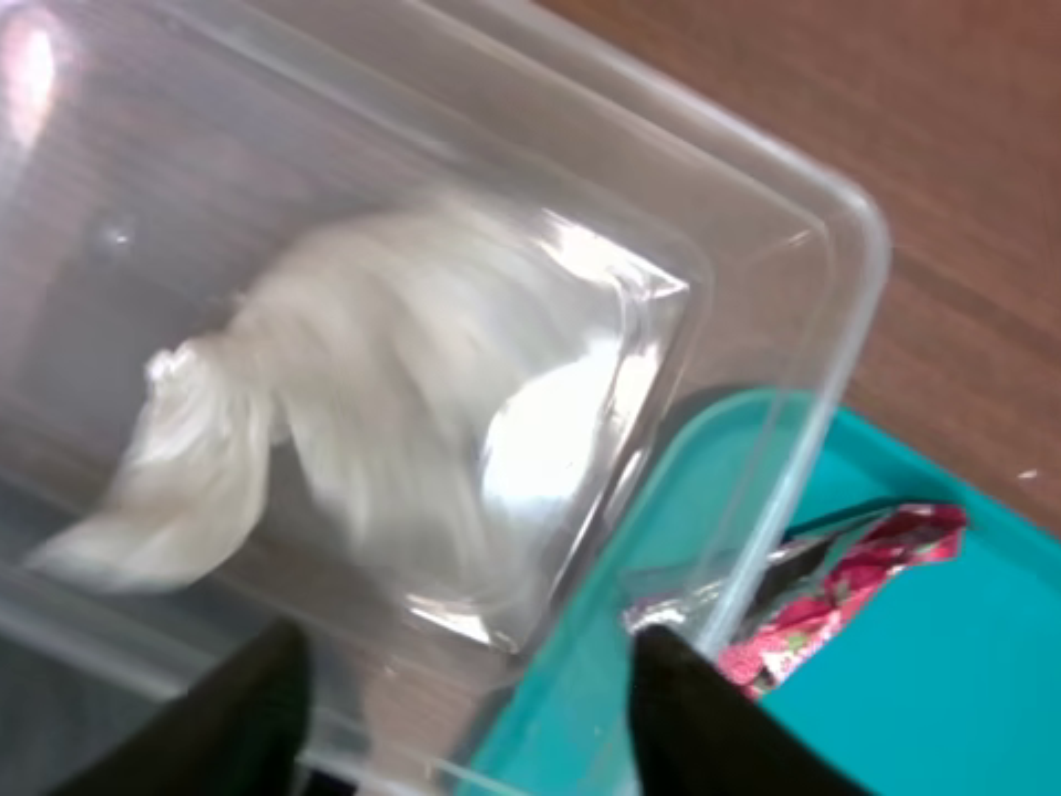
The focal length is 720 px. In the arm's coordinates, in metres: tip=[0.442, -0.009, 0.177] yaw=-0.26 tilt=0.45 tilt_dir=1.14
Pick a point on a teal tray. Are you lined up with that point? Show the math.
Teal tray: at (993, 684)
Spot straight below the gripper: (431, 482)
Error right in the picture ≈ 0.232 m
Error up in the picture ≈ -0.084 m
Picture right, in the arm's axes = (cos(yaw), sin(yaw)) = (cos(-0.26), sin(-0.26)) = (0.966, -0.257)
Picture up, in the arm's axes = (-sin(yaw), cos(yaw)) = (0.257, 0.966)
Move = error right · picture right + error up · picture up = 0.232 · (0.966, -0.257) + (-0.084) · (0.257, 0.966) = (0.203, -0.141) m
Target = tip + move = (0.442, -0.009) + (0.203, -0.141) = (0.645, -0.150) m
Length of the move = √(0.203² + (-0.141)²) = 0.247 m
Lined up (within 0.02 m)? 0.247 ≥ 0.02, so no
